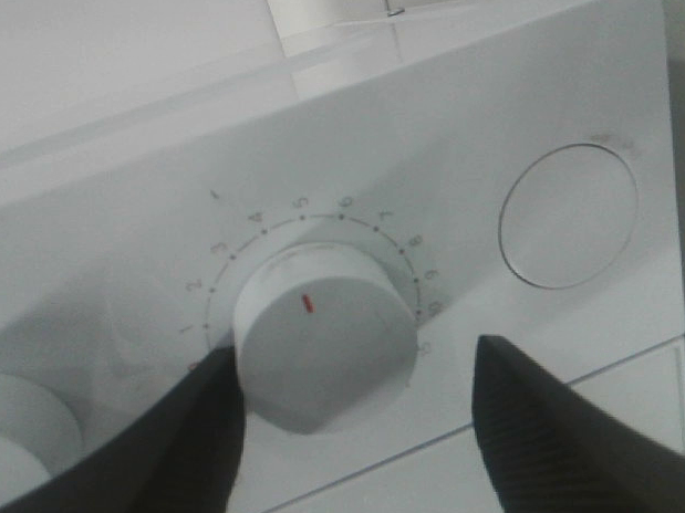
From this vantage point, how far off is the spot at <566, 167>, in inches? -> 5 in
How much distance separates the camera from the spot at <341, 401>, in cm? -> 11 cm
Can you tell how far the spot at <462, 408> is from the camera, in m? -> 0.14 m
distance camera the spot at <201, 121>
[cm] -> 12 cm
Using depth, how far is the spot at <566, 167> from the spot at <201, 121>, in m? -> 0.08 m
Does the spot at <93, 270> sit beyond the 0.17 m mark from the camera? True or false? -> False
